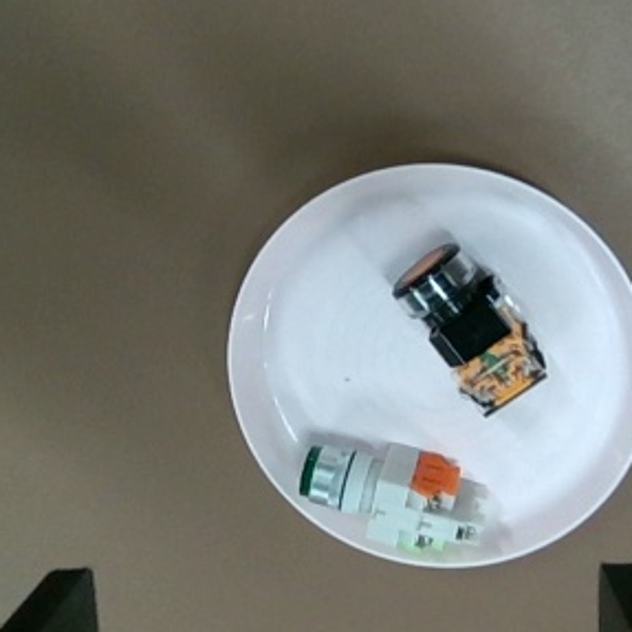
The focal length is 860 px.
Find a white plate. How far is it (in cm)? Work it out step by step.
Pixel: (333, 364)
Opposite edges: (441, 166), (441, 564)
Size in pixels = 564 − 166 = 398 px
Real size ≈ 17.9 cm
Distance = focal length × real size / size in pixels = 860 × 17.9 / 398 = 38.7 cm
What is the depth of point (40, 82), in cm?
38.0
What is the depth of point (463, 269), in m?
0.348
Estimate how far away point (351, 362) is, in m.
0.388
